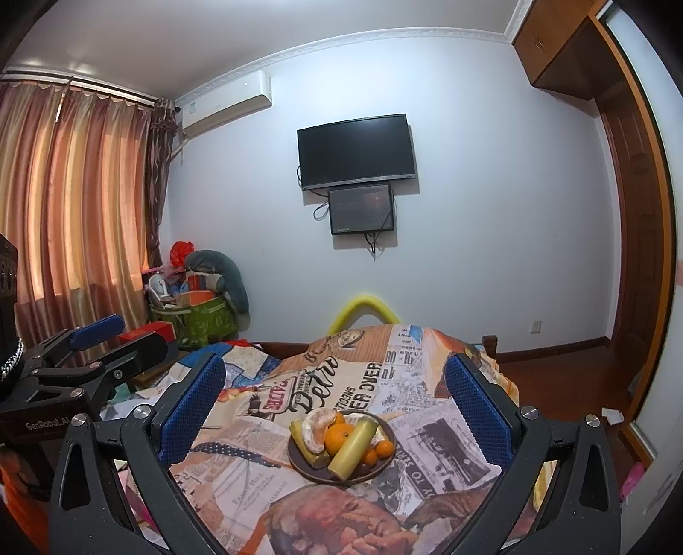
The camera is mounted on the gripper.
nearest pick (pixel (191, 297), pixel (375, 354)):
Pixel (375, 354)
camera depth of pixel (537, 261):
1.39 metres
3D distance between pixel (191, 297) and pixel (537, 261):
2.34 metres
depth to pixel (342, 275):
1.74 metres
